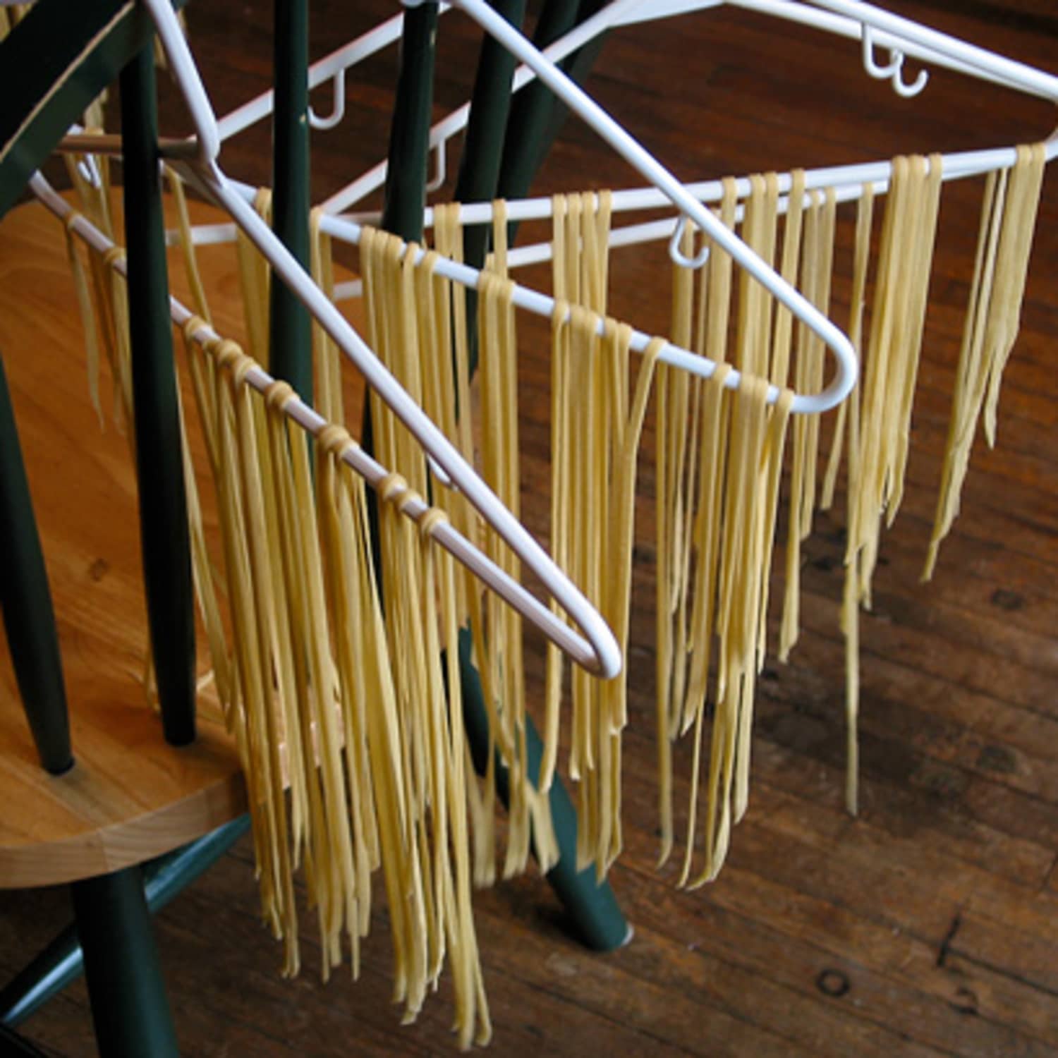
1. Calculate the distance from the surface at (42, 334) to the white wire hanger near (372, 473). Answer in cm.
Roughly 52.2 centimetres
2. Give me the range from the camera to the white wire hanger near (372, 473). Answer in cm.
Roughly 106.0 centimetres
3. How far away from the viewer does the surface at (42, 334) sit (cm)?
Roughly 151.5 centimetres
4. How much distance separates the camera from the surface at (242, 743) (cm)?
Roughly 122.7 centimetres
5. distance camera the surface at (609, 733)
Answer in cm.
Roughly 119.7 centimetres
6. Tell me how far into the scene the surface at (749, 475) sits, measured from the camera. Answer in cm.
Roughly 110.6 centimetres
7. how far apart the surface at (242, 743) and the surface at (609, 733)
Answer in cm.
Roughly 18.8 centimetres
